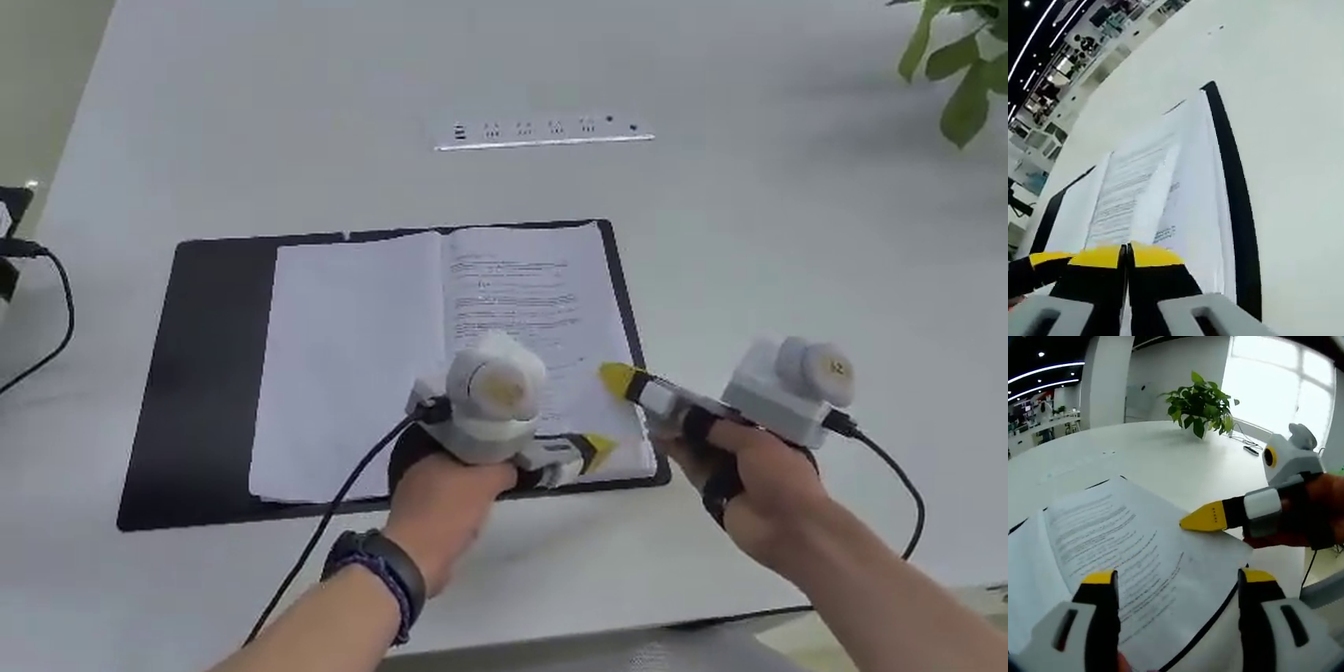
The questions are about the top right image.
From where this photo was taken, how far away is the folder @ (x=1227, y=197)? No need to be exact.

Around 17 cm

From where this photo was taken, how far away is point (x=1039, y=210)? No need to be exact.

Around 53 cm

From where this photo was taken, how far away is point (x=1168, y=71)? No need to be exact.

Around 42 cm

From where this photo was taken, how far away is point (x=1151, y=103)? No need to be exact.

Around 39 cm

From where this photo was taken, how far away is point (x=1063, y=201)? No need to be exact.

Around 42 cm

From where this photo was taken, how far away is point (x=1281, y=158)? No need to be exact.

Around 15 cm

